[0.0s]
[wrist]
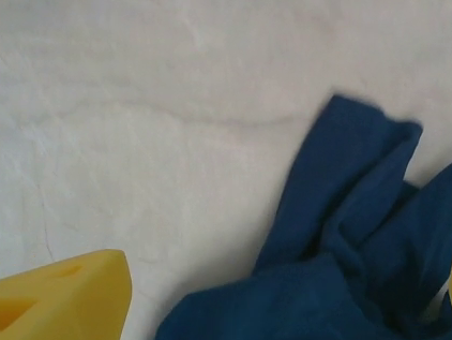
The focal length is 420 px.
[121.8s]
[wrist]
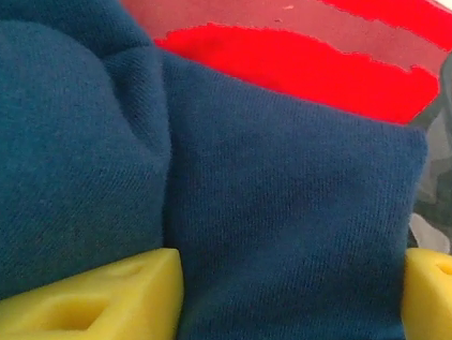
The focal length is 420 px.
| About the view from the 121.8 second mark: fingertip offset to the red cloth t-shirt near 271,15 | left: 0.004 m, up: 0.047 m, forward: 0.040 m |
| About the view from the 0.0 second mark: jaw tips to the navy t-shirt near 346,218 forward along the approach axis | 0.199 m |
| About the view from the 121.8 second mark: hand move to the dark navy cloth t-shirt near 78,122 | left: 0.037 m, up: 0.039 m, back: 0.003 m |
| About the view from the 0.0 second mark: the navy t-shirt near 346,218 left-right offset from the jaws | right: 0.048 m |
